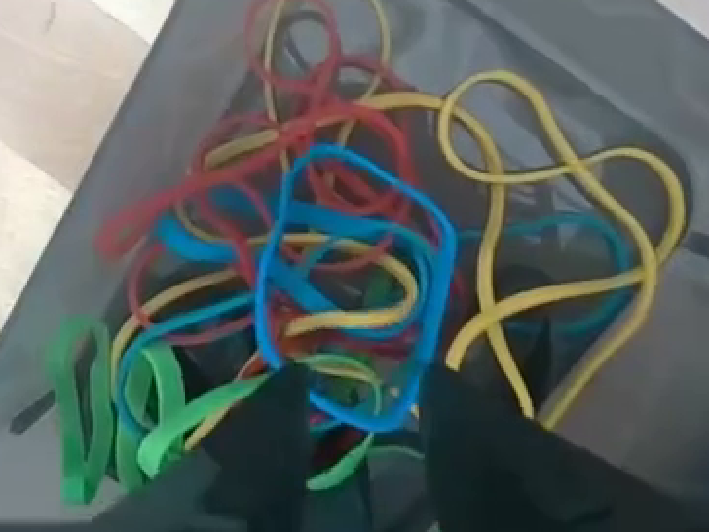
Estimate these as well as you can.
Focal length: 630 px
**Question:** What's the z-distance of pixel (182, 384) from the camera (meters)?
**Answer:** It's 0.145 m away.

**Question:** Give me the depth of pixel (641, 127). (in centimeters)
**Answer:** It's about 16.2 cm away.

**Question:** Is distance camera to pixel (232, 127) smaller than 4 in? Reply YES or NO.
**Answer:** NO

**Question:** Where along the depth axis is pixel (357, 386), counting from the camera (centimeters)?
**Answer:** 14.8 cm, roughly.

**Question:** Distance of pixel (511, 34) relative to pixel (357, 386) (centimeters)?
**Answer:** It's about 9.3 cm.

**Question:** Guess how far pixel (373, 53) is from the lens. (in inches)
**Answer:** I'd estimate 6.3 in.

